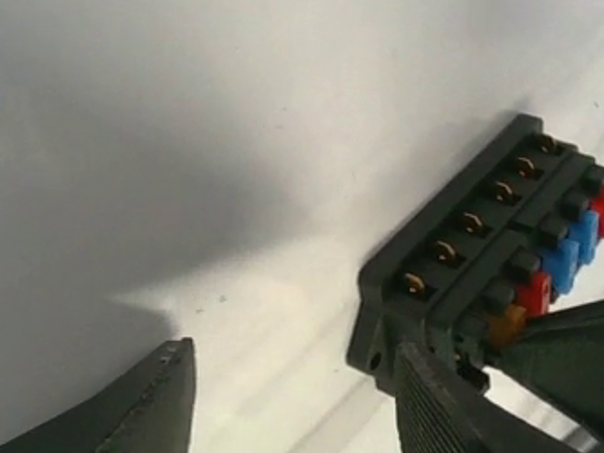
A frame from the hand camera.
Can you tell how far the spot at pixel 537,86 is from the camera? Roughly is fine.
0.25 metres.
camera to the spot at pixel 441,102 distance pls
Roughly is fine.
0.20 metres.
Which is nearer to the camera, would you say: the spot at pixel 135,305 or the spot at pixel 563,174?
The spot at pixel 135,305.
